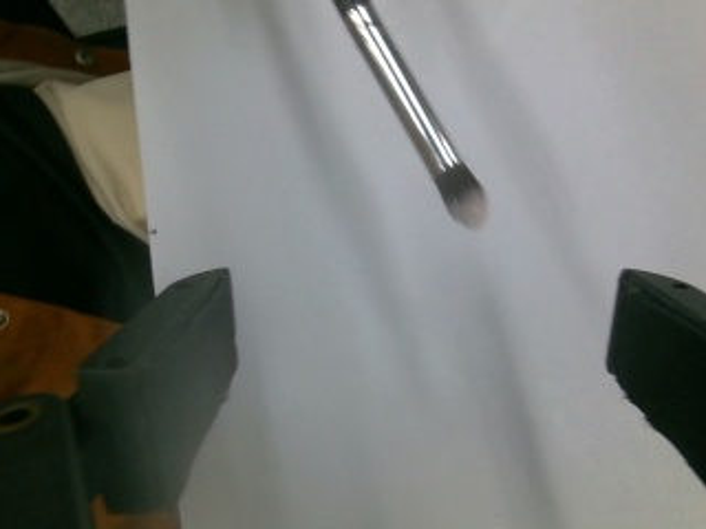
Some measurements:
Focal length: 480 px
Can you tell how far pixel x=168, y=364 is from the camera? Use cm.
7.4 cm
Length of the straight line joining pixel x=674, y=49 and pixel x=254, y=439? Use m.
0.204 m
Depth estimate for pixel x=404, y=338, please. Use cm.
16.5 cm
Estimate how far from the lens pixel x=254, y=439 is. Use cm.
16.6 cm
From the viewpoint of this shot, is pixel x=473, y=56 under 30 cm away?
yes
